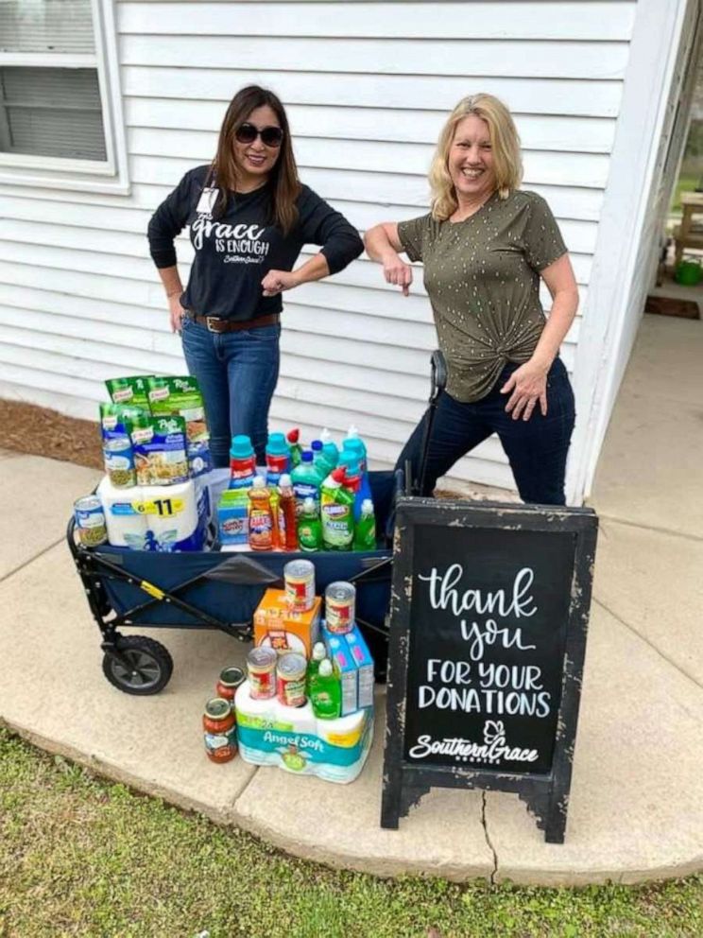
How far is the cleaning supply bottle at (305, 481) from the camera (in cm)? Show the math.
Edge pixels: (305, 449), (317, 512)
Real size: about 19.7 cm
Apparent size = sqrt((317 - 305)^2 + (512 - 449)^2) = 64 px
Focal length: about 750 px
Depth = focal length * real size / apparent size = 750 * 19.7 / 64 = 230.9 cm
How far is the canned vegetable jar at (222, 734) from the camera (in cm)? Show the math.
Edge pixels: (216, 696), (223, 764)
Real size: about 20.2 cm
Apparent size = sqrt((223 - 216)^2 + (764 - 696)^2) = 68 px
Depth = focal length * real size / apparent size = 750 * 20.2 / 68 = 222.8 cm
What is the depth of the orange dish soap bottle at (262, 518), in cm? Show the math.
Edge pixels: (260, 475), (260, 551)
Real size: about 23.0 cm
Apparent size = 551 - 475 = 76 px
Depth = focal length * real size / apparent size = 750 * 23.0 / 76 = 227.0 cm
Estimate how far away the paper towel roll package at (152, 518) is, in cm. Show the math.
Edge pixels: (103, 511), (207, 511)
Real size: about 31.7 cm
Apparent size = 207 - 103 = 104 px
Depth = focal length * real size / apparent size = 750 * 31.7 / 104 = 228.6 cm
